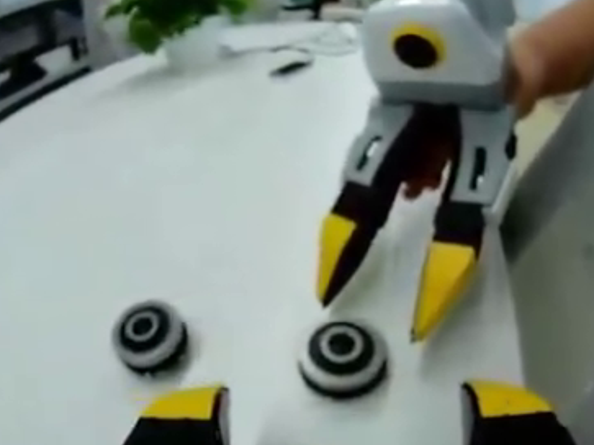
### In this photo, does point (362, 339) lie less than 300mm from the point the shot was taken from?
Yes.

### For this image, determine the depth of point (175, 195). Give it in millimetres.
Around 303mm.

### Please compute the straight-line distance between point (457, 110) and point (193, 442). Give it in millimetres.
Around 196mm.

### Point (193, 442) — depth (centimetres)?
Around 7.7cm.

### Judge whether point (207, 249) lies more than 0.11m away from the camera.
Yes.

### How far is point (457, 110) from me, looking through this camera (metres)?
Around 0.174m.

